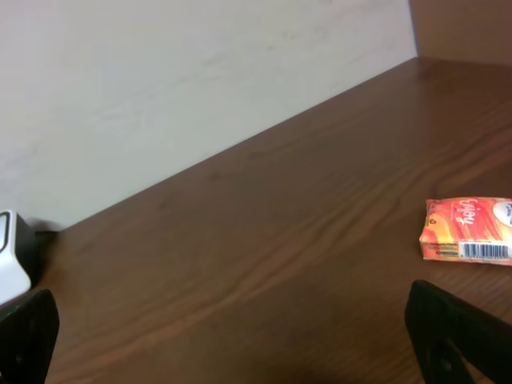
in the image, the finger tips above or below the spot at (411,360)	Above
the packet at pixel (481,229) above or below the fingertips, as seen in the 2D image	Above
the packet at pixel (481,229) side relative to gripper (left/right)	Right
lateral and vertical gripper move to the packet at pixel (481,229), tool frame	189mm right, then 61mm down
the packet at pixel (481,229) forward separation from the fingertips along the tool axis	150mm
